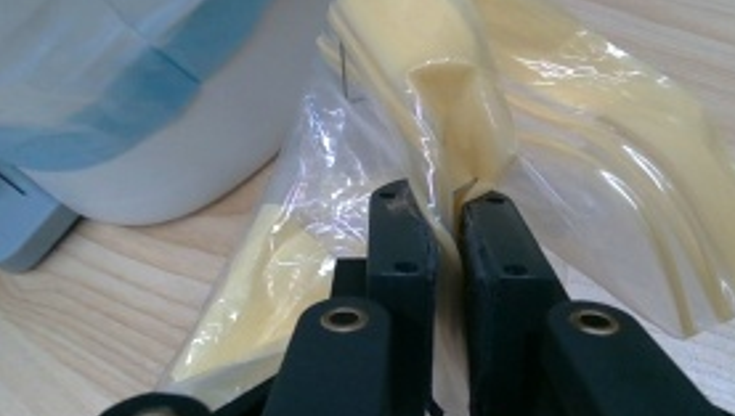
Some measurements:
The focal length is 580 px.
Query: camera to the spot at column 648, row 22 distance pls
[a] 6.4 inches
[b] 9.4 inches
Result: [b] 9.4 inches
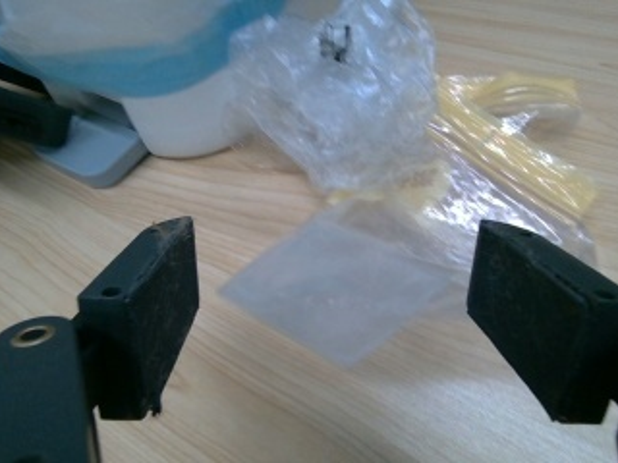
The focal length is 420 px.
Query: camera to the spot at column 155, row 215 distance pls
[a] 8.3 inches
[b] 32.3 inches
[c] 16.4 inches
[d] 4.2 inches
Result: [a] 8.3 inches
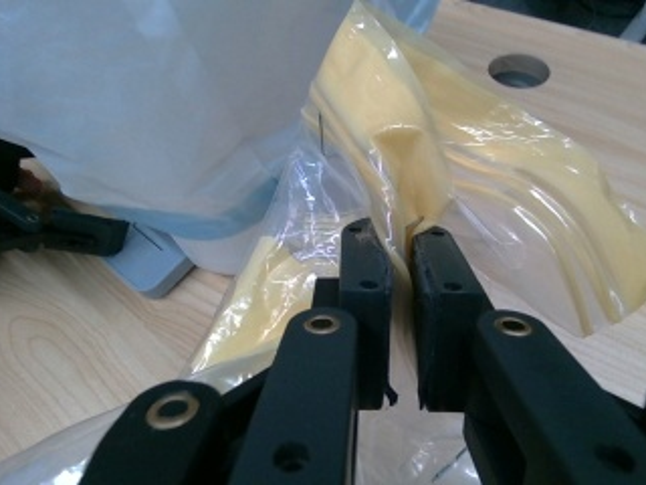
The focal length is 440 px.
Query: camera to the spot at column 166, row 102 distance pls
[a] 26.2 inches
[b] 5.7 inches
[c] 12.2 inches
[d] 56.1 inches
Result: [b] 5.7 inches
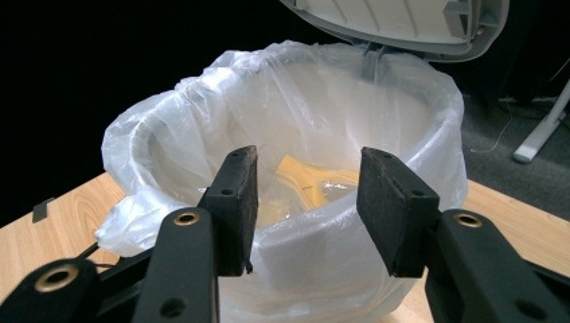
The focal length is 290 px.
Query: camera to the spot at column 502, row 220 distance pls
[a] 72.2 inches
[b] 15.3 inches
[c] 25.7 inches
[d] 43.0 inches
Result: [b] 15.3 inches
